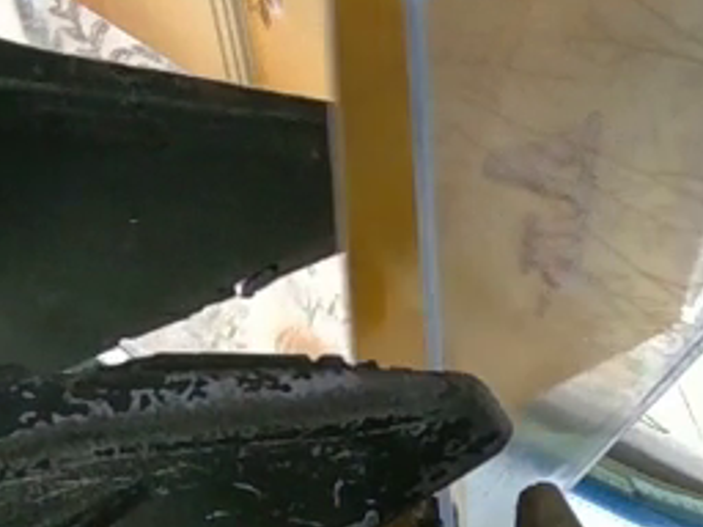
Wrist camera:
Q: Work out how far the surface at 314,451 is from the camera's viewpoint. Roughly is fine.
A: Approx. 4 inches
Q: What's the depth to the surface at 385,418? Roughly is fine.
A: Approx. 4 inches
Q: Need depth of the surface at 146,418 from the camera. Roughly is fine.
A: Approx. 4 inches
Q: How far does the camera sit from the surface at 317,440? Roughly is fine.
A: Approx. 4 inches
Q: Please report the distance between the lens and the surface at 608,525. Roughly is fine.
A: Approx. 8 inches
Q: Find the distance between the surface at 188,105 and the camera. Roughly is fine.
A: Approx. 5 inches
Q: What's the z-distance of the surface at 267,174 from the camera? Roughly is fine.
A: Approx. 5 inches
